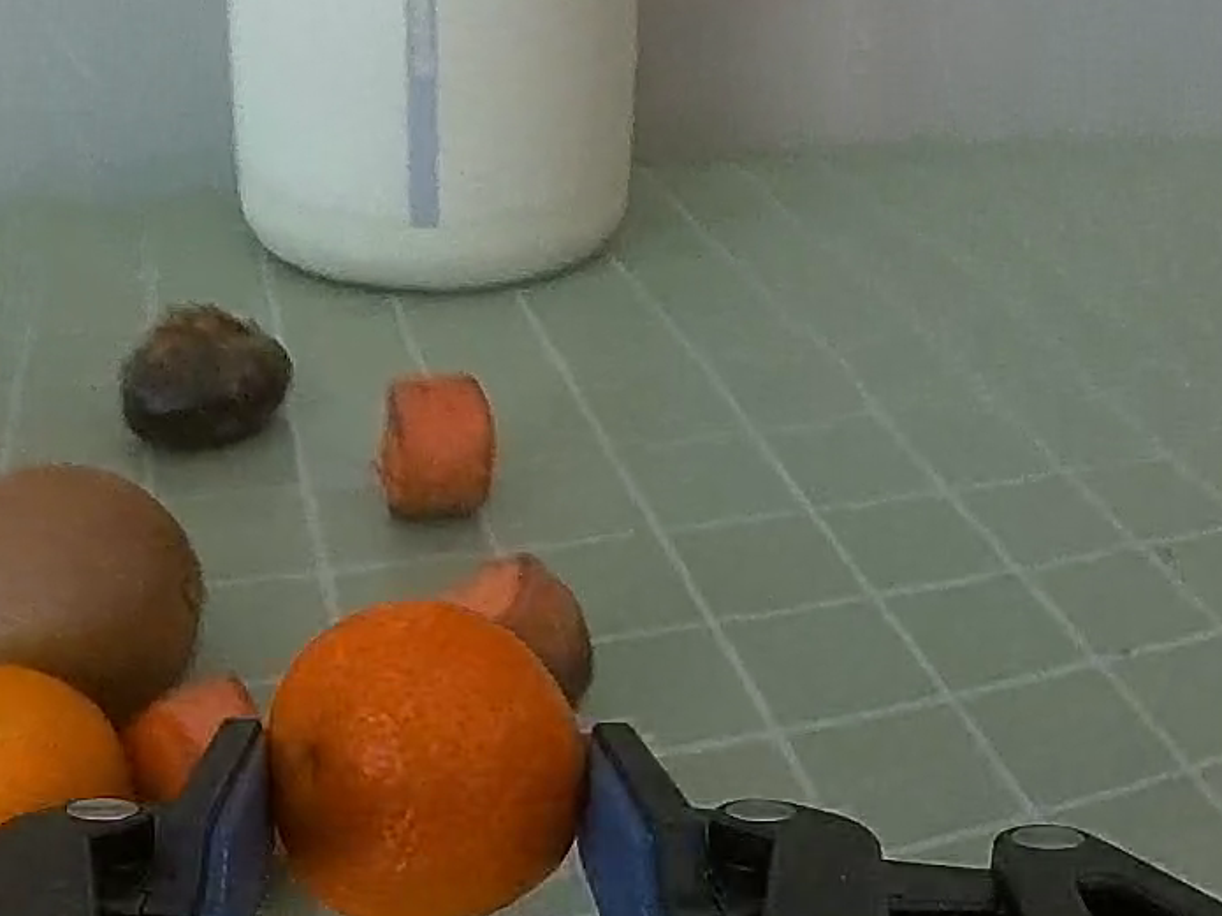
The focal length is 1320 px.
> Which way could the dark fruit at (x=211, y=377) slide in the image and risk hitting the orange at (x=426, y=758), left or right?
Right
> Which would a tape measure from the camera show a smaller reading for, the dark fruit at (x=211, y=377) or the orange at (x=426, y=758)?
The orange
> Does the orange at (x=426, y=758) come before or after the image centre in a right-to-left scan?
After
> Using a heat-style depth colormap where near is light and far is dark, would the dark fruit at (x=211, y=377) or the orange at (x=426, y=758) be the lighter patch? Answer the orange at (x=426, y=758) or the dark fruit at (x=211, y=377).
The orange
